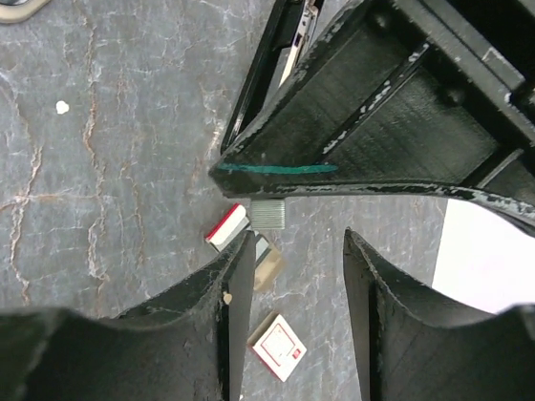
> Exercise: find the lateral displacement from the fingertips to the small white crumb at [62, 107]. Answer in m. Roughly is fine.
Left: 0.14 metres.
> how far ahead of the gripper tips is the small white crumb at [62, 107] along its axis
Answer in m. Roughly is fine.
0.10 metres.
